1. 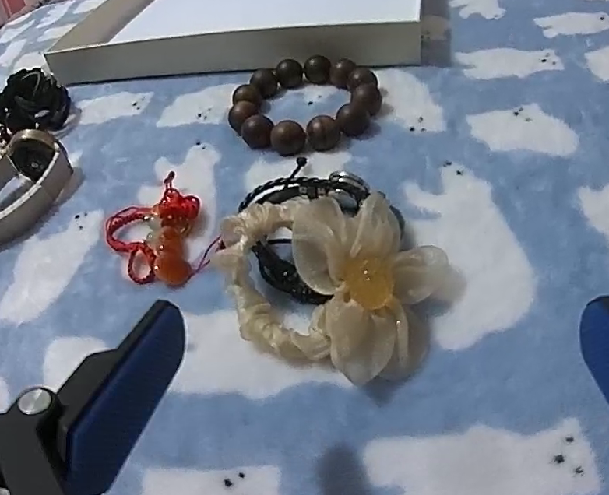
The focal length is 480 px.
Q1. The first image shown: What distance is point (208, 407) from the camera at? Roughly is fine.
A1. about 170 mm

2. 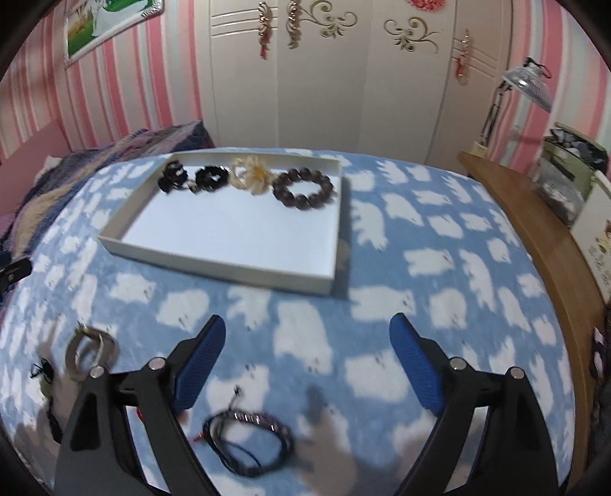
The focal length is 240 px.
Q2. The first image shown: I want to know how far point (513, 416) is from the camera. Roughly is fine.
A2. about 147 mm

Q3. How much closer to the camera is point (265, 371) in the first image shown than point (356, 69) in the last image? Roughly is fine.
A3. 627 mm

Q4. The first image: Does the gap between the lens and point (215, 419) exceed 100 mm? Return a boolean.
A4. true

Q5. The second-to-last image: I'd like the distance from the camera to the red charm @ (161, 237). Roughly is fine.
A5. about 226 mm

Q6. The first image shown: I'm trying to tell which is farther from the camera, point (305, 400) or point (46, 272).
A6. point (46, 272)

